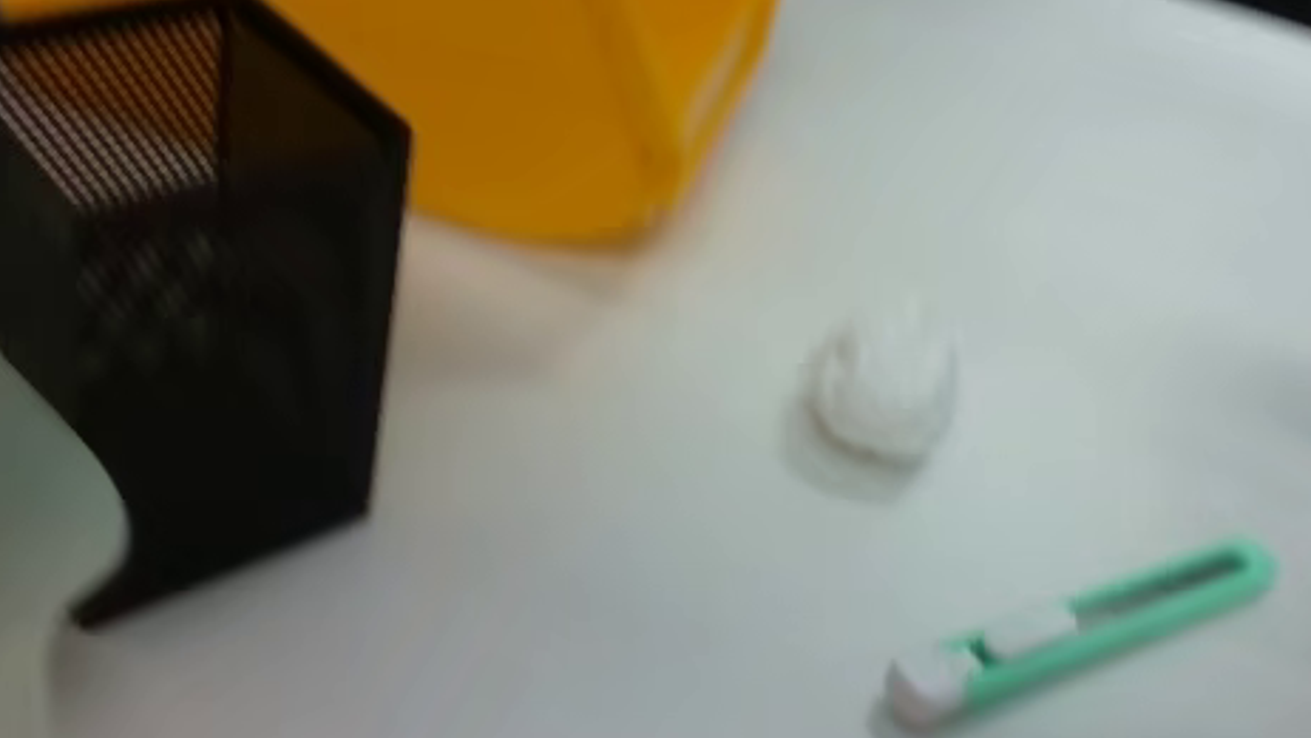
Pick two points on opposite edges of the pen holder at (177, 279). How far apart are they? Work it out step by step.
Actual size ≈ 12.7 cm
Edge pixels: (140, 0), (228, 573)
Size in pixels = √((228 - 140)² + (573 - 0)²) = 580 px
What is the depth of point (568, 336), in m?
0.490
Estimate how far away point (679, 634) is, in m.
0.407
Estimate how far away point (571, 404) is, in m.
0.466
